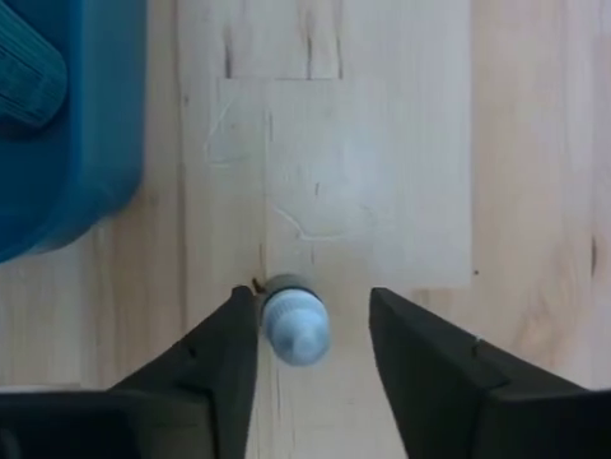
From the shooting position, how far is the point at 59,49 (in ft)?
0.411

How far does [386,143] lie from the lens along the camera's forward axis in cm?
14.3

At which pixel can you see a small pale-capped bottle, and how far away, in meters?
(293, 324), 0.096 meters

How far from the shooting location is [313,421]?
0.463ft

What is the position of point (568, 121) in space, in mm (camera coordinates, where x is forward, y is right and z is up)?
(151, 92, 38)

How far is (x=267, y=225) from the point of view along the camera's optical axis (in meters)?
0.138

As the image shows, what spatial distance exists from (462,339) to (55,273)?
0.122 metres

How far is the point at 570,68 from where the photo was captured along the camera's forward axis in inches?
5.94

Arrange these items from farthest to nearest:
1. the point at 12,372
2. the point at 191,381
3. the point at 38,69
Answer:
the point at 12,372 → the point at 38,69 → the point at 191,381

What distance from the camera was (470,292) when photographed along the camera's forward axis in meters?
0.148

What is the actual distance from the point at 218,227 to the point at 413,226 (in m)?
0.066

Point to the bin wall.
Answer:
(108,152)

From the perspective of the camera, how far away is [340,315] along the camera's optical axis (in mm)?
142

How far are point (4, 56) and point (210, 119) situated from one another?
5.9 centimetres

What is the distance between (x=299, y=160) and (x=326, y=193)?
0.014 m

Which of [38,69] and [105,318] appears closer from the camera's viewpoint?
[38,69]

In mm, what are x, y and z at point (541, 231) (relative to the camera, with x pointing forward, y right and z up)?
(151, 83, -1)

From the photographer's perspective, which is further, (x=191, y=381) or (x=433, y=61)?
(x=433, y=61)

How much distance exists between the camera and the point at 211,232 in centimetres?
13.5
